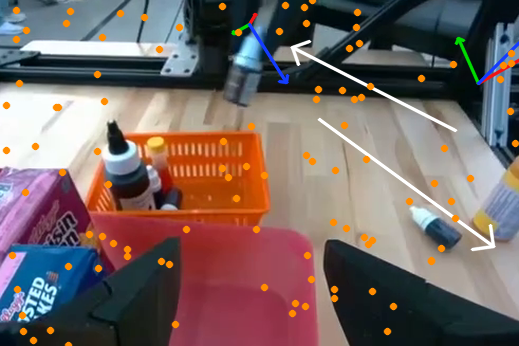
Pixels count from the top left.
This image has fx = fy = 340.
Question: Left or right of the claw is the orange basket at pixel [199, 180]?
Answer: left

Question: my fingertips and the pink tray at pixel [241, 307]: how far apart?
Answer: 17.9 cm

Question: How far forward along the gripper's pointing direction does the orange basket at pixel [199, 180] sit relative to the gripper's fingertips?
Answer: 26.0 cm

